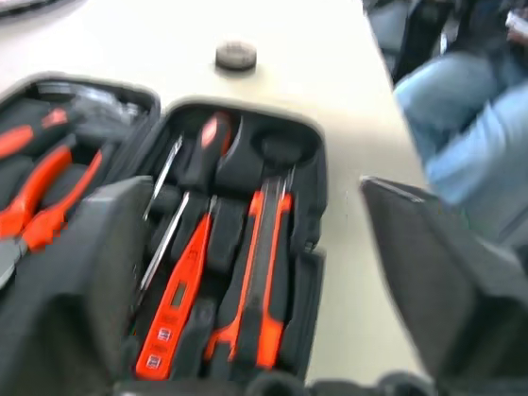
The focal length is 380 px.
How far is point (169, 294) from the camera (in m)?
0.21
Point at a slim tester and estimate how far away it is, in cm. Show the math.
Pixel: (175, 301)
Opposite edges: (164, 291), (194, 301)
Apparent size = sqrt((194 - 164)^2 + (301 - 291)^2) = 32 px
Real size ≈ 1.8 cm
Depth = focal length * real size / apparent size = 380 * 1.8 / 32 = 21.4 cm
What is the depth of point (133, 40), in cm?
50.0
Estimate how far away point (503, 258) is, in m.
0.07
